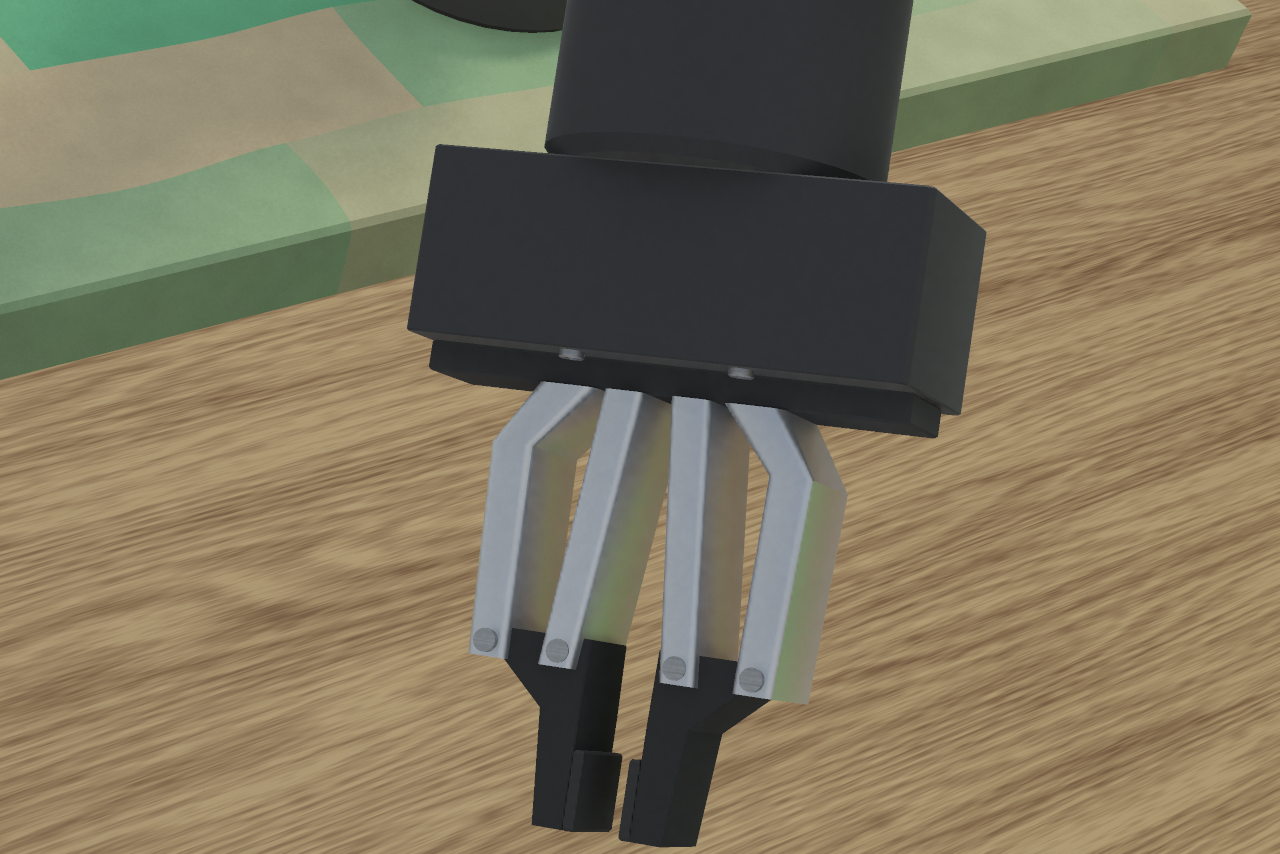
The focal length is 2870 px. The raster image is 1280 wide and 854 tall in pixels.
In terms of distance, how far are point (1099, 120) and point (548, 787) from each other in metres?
2.30

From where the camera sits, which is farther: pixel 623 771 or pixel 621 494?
pixel 623 771

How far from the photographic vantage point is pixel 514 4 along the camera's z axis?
0.97 m

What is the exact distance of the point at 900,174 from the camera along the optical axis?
102.49 inches

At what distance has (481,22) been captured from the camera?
970 mm

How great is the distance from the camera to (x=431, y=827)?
1.88 metres

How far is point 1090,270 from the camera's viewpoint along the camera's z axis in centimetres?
257.2

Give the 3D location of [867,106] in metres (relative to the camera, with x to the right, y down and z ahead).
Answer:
(0.042, -0.060, 0.535)

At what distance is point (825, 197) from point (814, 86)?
0.069ft

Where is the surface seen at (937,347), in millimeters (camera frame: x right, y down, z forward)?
(55, -15, 531)

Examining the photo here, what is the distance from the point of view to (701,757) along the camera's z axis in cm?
54.1

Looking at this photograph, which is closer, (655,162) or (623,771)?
(655,162)

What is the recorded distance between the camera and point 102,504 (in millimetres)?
2021

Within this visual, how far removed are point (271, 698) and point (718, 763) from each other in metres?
0.31

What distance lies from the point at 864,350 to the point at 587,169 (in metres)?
0.07

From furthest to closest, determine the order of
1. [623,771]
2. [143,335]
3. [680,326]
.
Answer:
[623,771]
[143,335]
[680,326]

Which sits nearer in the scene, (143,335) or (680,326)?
(680,326)

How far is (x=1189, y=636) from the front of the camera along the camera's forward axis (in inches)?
87.95

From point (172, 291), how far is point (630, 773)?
14.00 inches

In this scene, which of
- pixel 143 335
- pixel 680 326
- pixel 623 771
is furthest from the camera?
pixel 623 771

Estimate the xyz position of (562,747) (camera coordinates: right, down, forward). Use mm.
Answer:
(-15, 60, 538)

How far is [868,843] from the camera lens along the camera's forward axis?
197.9 cm

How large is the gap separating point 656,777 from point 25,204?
38.3 centimetres
